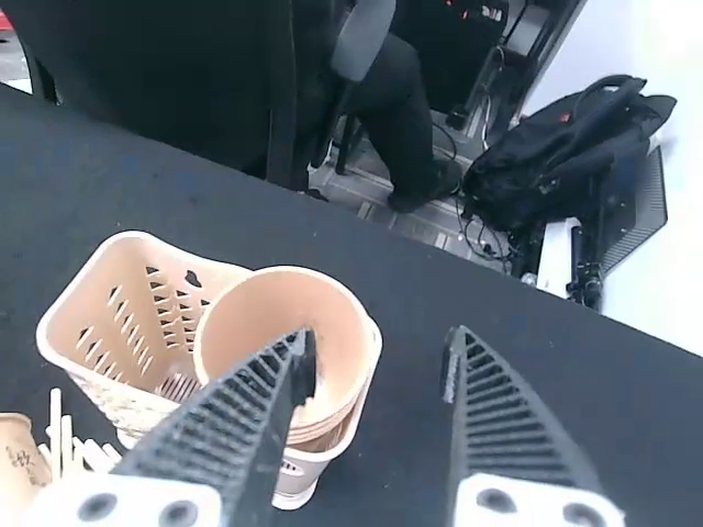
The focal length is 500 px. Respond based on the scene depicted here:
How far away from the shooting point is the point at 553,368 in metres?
0.42

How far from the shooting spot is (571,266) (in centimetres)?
116.8

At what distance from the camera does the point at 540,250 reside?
1.27 metres

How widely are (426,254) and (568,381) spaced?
0.16 meters

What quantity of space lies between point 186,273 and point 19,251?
215 millimetres

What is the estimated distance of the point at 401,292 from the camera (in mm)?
433

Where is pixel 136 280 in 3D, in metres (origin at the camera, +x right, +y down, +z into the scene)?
(-0.117, 0.013, 0.281)

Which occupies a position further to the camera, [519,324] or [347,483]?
[519,324]

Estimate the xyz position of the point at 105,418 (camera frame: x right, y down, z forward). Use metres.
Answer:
(-0.165, 0.112, 0.346)

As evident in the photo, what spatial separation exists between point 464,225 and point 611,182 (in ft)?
1.39

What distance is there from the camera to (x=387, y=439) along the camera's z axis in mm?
367

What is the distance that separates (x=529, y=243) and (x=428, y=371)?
1.02 m

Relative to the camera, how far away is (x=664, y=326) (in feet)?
2.94

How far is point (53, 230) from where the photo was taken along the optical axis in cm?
42.0

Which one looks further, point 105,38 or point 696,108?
point 696,108

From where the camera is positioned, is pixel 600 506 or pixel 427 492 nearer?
pixel 600 506

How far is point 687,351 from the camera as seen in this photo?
44.2 cm
